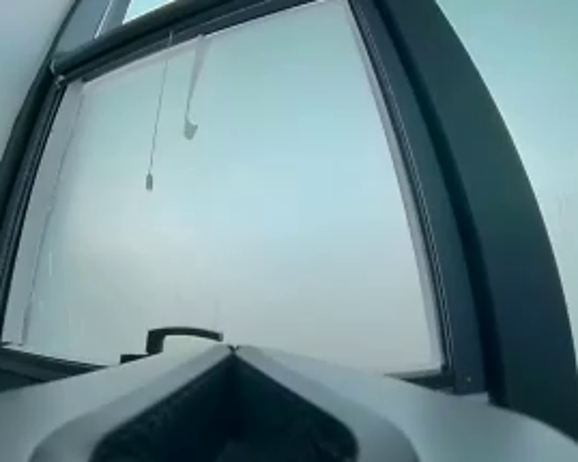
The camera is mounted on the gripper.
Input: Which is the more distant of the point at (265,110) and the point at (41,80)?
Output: point at (41,80)
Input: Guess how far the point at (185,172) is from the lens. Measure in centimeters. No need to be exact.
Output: 55
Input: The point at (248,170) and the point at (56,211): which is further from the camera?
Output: point at (56,211)
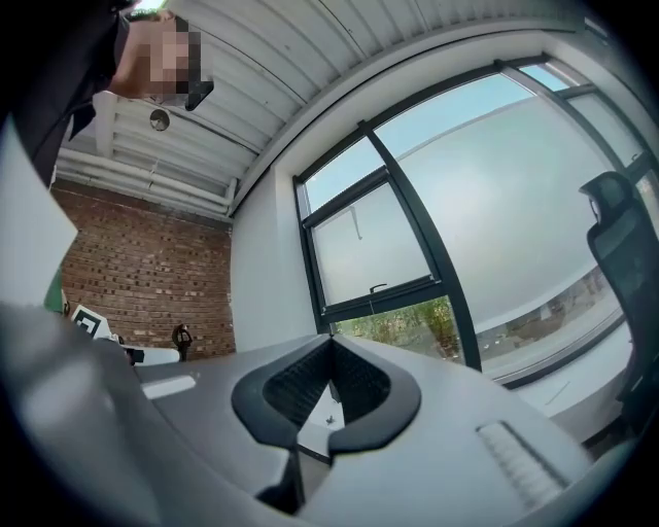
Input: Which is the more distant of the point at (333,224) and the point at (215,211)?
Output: point at (215,211)
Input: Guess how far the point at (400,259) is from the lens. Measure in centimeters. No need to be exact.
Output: 89
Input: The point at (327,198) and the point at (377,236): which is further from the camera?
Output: point at (327,198)
